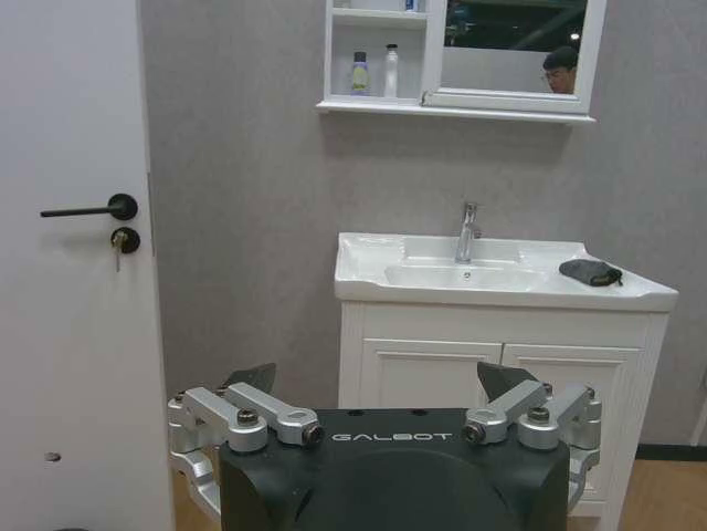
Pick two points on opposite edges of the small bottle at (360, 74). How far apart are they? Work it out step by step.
Physical size ~ 11.6 cm
Edges: (360, 52), (360, 95)
Size in pixels = 95 - 52 = 43 px
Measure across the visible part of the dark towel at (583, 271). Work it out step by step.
Physical size ~ 16.1 cm
Edges: (559, 269), (620, 276)
Size in pixels = sqrt((620 - 559)**2 + (276 - 269)**2) = 61 px
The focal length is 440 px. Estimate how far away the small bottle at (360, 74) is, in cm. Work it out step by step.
Distance = focal length * physical size / size in pixels = 440 * 11.6 / 43 = 118.7 cm
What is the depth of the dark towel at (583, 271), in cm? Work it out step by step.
Distance = focal length * physical size / size in pixels = 440 * 16.1 / 61 = 116.1 cm
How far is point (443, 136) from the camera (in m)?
1.320
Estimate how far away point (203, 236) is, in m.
1.382
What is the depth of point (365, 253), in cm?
133.8
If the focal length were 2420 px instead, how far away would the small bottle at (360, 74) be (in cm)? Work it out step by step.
Distance = focal length * physical size / size in pixels = 2420 * 11.6 / 43 = 652.8 cm
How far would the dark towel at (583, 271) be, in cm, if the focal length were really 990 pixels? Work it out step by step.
Distance = focal length * physical size / size in pixels = 990 * 16.1 / 61 = 261.3 cm
